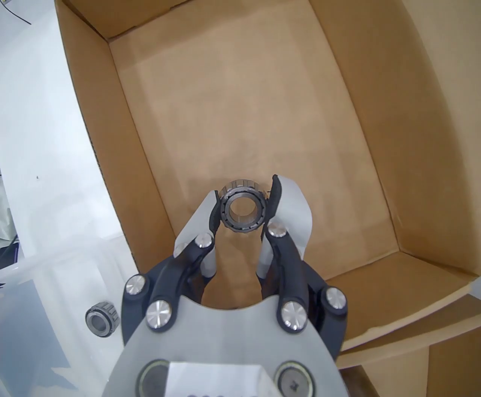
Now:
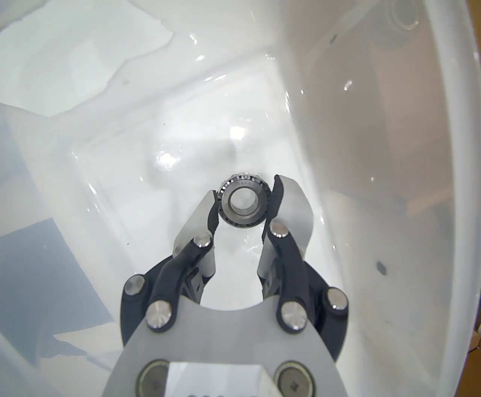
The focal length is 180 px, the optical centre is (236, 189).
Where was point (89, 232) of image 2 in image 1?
[63, 318]
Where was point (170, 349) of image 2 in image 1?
on the gripper
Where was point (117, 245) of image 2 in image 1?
[78, 329]
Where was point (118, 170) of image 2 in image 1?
[79, 284]
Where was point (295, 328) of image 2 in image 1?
on the gripper
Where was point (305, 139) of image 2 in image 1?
hidden
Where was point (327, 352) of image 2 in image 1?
on the gripper
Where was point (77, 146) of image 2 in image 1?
[58, 267]
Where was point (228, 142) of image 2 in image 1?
hidden
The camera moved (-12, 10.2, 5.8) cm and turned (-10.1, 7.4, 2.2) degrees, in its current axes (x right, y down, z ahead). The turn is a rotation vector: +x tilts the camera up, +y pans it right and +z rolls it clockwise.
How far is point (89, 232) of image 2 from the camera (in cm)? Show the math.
Match in image 1: (63, 318)
Lens distortion: too large to triangulate
Depth: about 14.5 cm
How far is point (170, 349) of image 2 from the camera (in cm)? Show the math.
Match in image 1: it moves with the camera, so can't triangulate
Depth: about 4.9 cm
